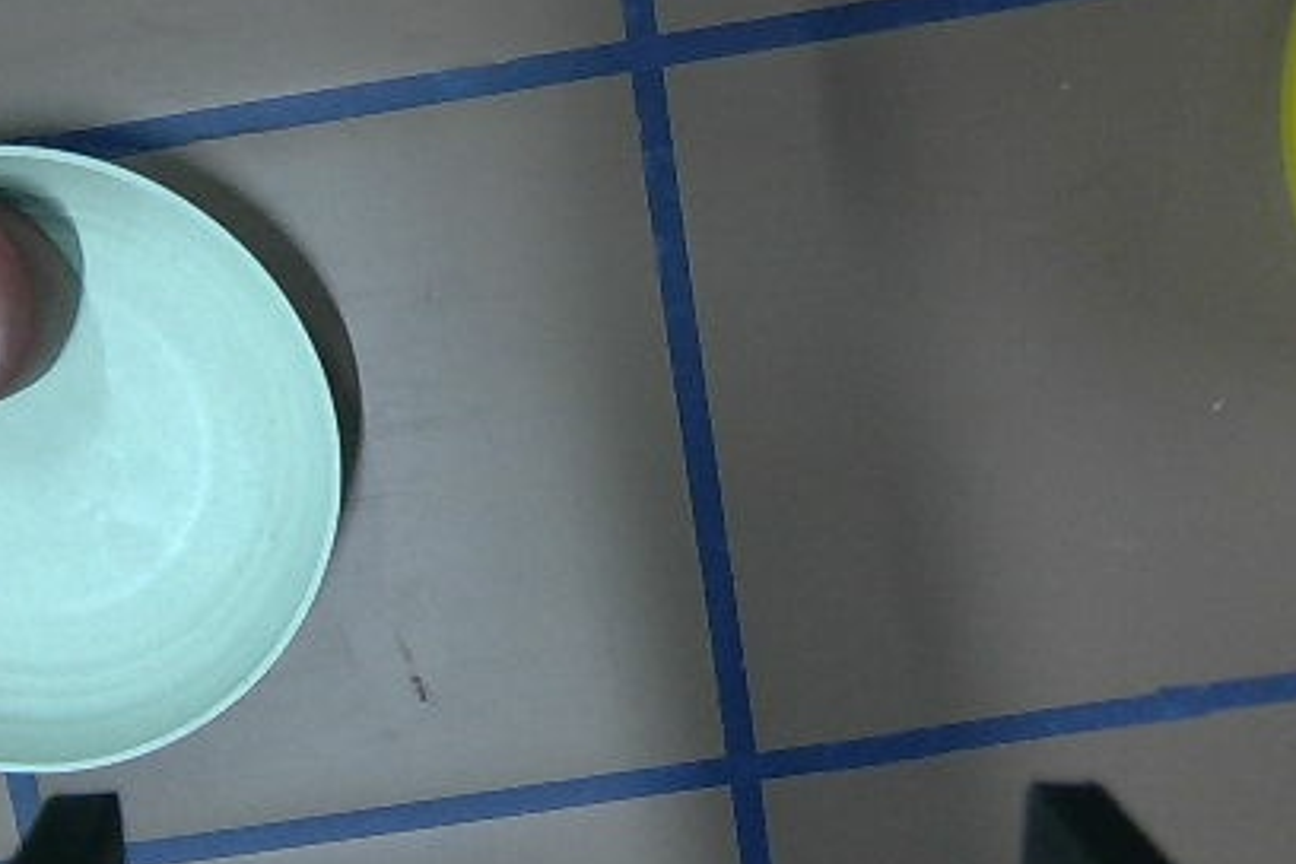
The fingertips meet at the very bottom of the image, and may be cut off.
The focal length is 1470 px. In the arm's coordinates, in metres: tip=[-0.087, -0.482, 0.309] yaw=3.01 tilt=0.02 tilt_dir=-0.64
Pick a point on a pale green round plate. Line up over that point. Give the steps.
Pale green round plate: pixel (42, 579)
Going straight down, the gripper lands at: (513, 373)
Offset right in the picture ≈ -0.158 m
Offset up in the picture ≈ -0.067 m
Picture right, in the arm's axes = (cos(yaw), sin(yaw)) = (cos(3.01), sin(3.01)) = (-0.991, 0.131)
Picture up, in the arm's axes = (-sin(yaw), cos(yaw)) = (-0.131, -0.991)
Move = offset right × picture right + offset up × picture up = -0.158 × (-0.991, 0.131) + (-0.067) × (-0.131, -0.991) = (0.165, 0.046) m
New position = tip + move = (-0.087, -0.482) + (0.165, 0.046) = (0.078, -0.436) m
Length of the move = √(0.165² + 0.046²) = 0.171 m
Lined up before the move (within 0.02 m)? 0.171 ≥ 0.02, so no
